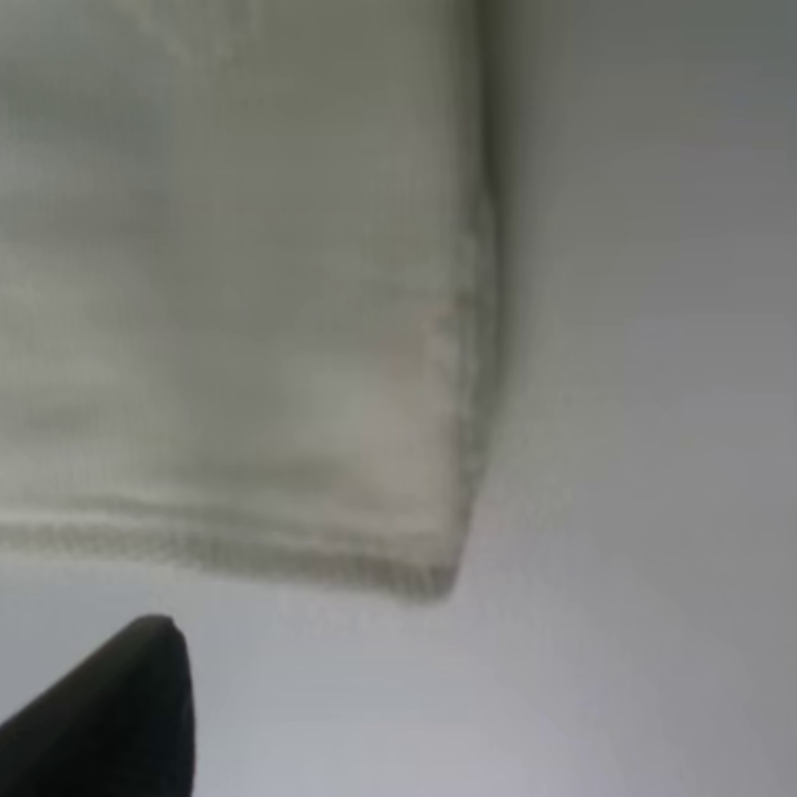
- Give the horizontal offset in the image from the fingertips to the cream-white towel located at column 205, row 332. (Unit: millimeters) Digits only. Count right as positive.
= -38
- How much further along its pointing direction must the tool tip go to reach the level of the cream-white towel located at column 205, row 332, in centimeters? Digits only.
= 2.2
